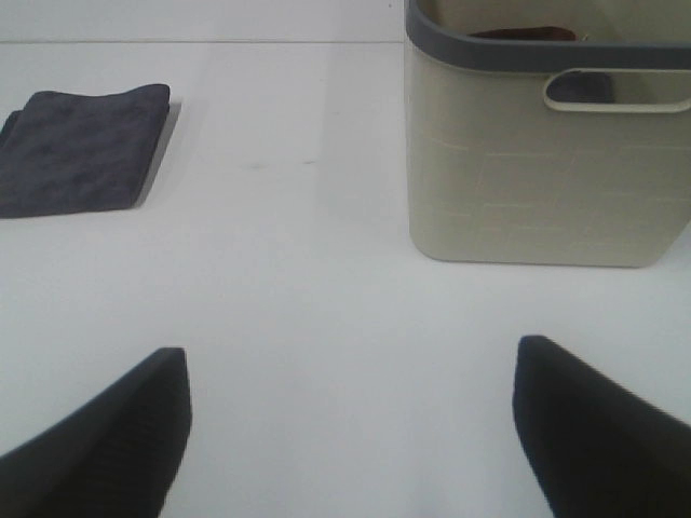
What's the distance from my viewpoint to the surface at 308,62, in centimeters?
I'd estimate 67.4 centimeters.
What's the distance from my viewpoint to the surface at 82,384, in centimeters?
I'd estimate 39.9 centimeters.
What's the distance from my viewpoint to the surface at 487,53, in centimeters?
I'd estimate 30.4 centimeters.
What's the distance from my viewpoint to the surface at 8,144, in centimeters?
I'd estimate 54.6 centimeters.
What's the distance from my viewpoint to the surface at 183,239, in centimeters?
I'd estimate 49.0 centimeters.
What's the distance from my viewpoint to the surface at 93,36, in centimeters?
I'd estimate 72.1 centimeters.
